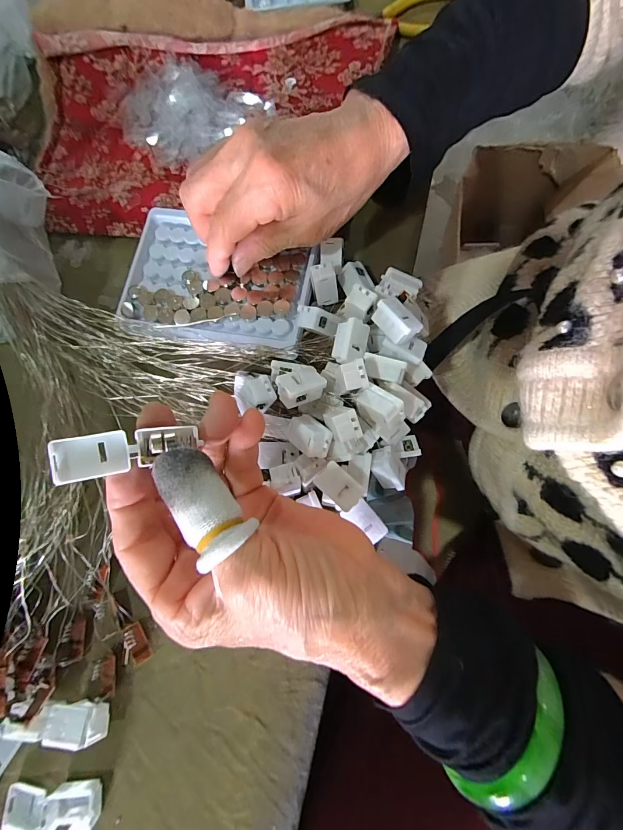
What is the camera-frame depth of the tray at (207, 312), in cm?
25.5
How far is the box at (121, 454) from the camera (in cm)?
14.8
